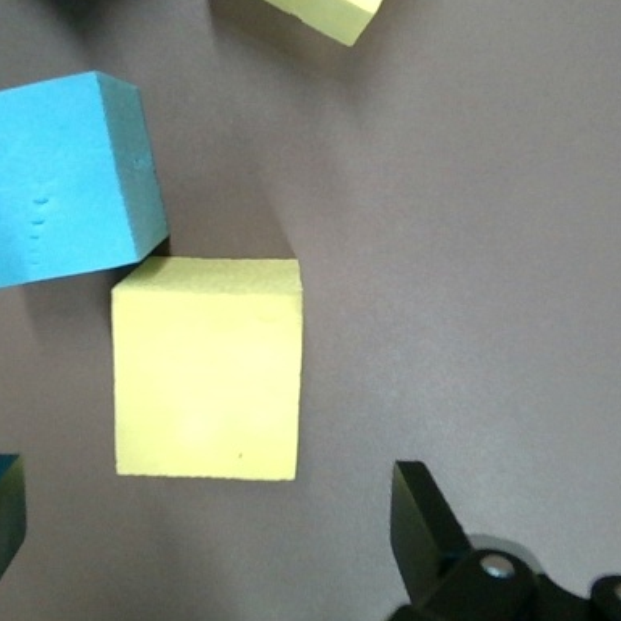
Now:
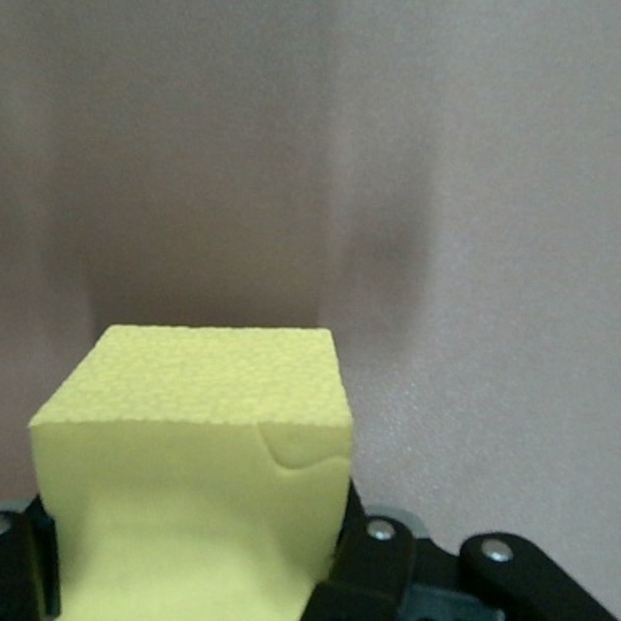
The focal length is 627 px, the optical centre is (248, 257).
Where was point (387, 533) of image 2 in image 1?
on the gripper
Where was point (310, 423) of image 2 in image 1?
moved
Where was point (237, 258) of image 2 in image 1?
out of view
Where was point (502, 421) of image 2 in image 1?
out of view
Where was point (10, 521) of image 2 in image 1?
on the gripper
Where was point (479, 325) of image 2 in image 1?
out of view
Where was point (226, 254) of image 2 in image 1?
out of view
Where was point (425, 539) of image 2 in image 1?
on the gripper
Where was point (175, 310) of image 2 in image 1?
out of view
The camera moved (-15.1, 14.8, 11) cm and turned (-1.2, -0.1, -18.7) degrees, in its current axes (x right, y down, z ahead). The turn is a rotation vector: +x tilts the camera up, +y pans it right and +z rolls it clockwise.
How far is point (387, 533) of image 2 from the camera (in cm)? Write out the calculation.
In image 1: it moves with the camera, so can't triangulate
Depth by eye ≈ 11.4 cm
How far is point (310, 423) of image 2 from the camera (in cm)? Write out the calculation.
In image 1: it moved, so can't triangulate
Depth by eye ≈ 11.0 cm
